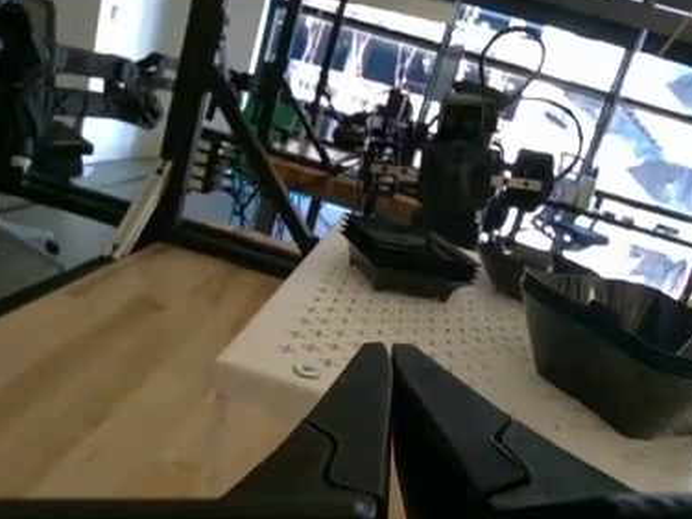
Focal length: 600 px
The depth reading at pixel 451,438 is 70mm.
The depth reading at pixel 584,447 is 205mm.
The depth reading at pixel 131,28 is 3746mm.
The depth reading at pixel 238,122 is 753mm.
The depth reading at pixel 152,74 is 1023mm.
